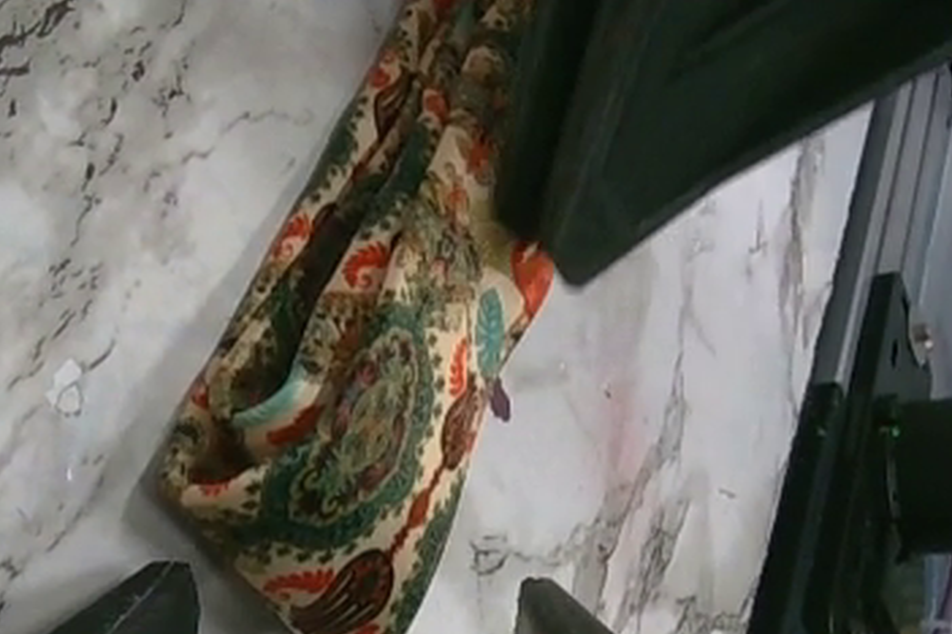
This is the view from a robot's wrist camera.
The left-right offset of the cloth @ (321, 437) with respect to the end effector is 0.1 inches to the left.
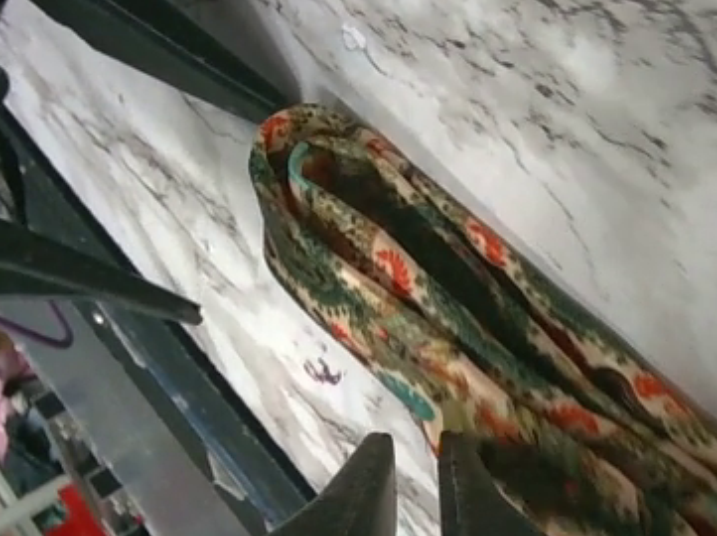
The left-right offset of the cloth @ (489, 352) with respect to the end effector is 0.5 inches to the right.
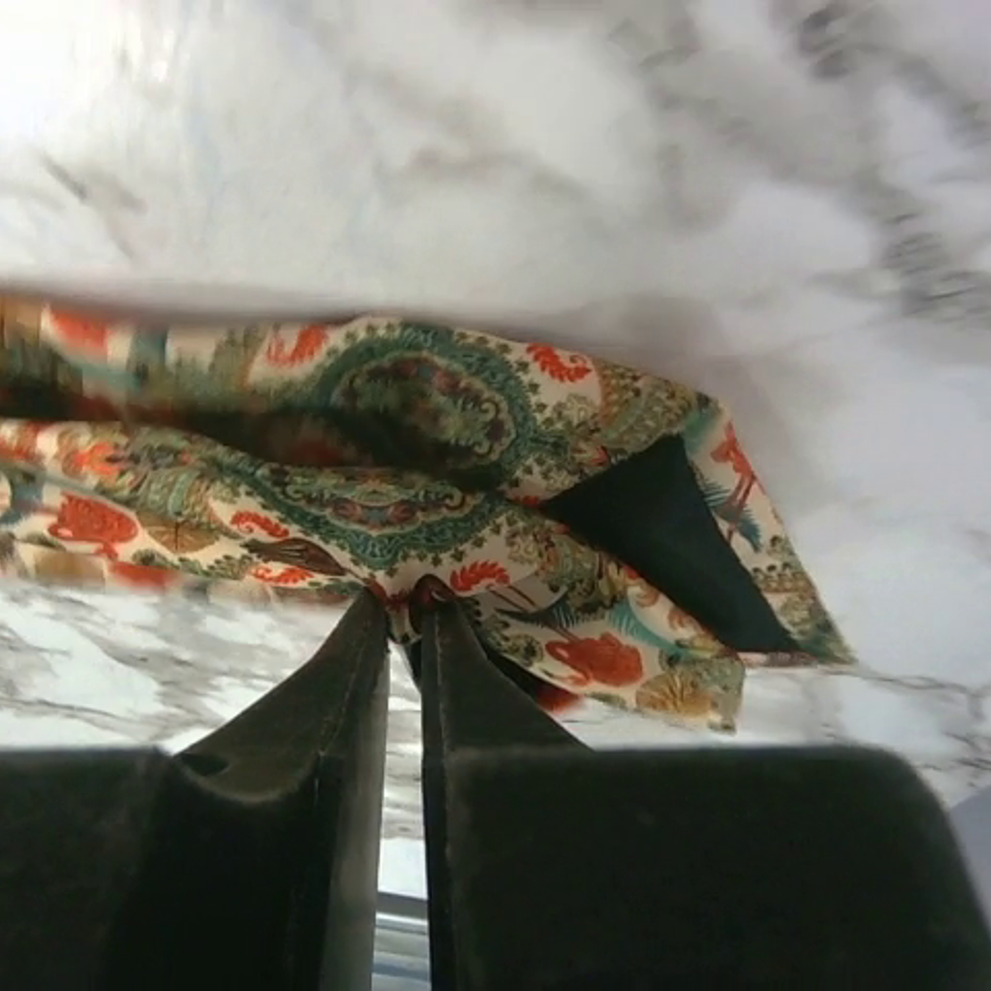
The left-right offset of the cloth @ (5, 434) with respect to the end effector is 2.7 inches to the left.
